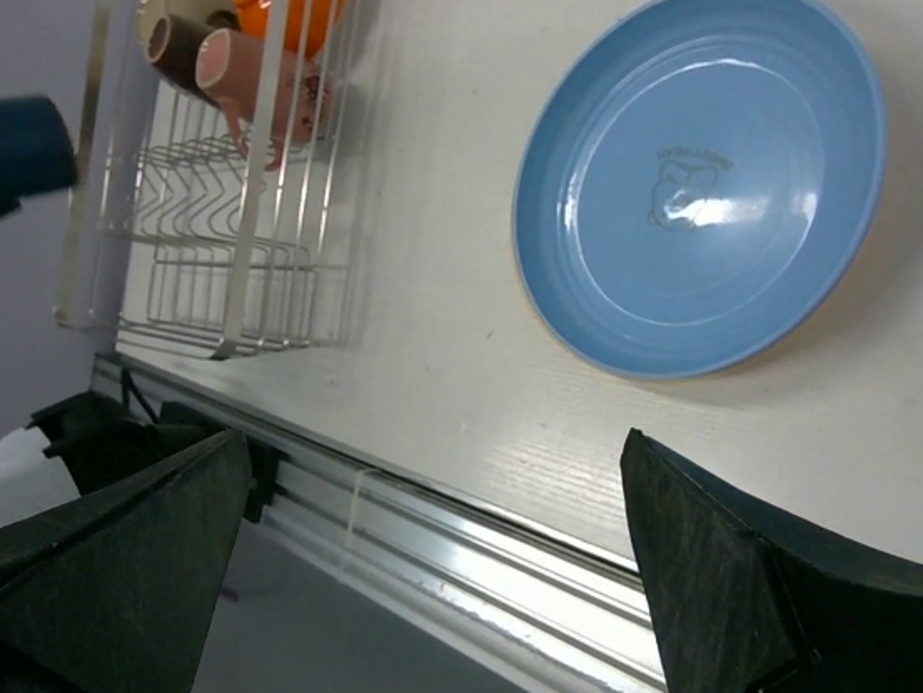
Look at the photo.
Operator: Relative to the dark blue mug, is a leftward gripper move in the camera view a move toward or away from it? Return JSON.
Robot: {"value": "toward"}
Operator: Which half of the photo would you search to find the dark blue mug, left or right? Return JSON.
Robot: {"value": "left"}
